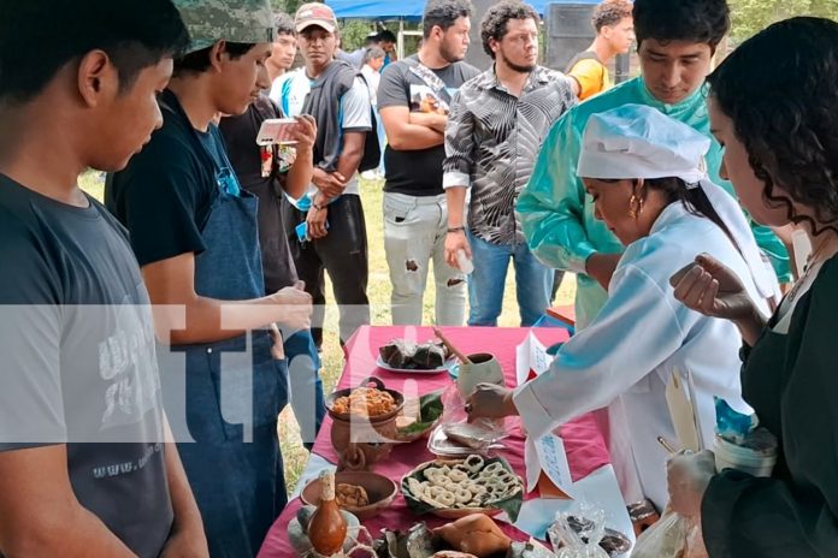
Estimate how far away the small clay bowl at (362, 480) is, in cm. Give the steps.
Endpoints: (308, 482), (392, 503)
Real span ~ 19.0 cm
Span in pixels = sqrt((392 - 308)**2 + (503 - 482)**2) = 87 px
Focal length ~ 790 px
Depth = focal length * real span / span in pixels = 790 * 19.0 / 87 = 172.5 cm
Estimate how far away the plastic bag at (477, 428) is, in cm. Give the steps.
Endpoints: (443, 422), (492, 447)
Real span ~ 14.0 cm
Span in pixels = sqrt((492 - 443)**2 + (447 - 422)**2) = 55 px
Depth = focal length * real span / span in pixels = 790 * 14.0 / 55 = 201.1 cm
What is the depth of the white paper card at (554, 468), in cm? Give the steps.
Endpoints: (550, 432), (565, 496)
Real span ~ 15.3 cm
Span in pixels = sqrt((565 - 550)**2 + (496 - 432)**2) = 66 px
Depth = focal length * real span / span in pixels = 790 * 15.3 / 66 = 183.1 cm
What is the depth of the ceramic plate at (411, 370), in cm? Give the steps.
Endpoints: (376, 363), (455, 364)
Real span ~ 26.1 cm
Span in pixels = sqrt((455 - 376)**2 + (364 - 363)**2) = 79 px
Depth = focal length * real span / span in pixels = 790 * 26.1 / 79 = 261.0 cm
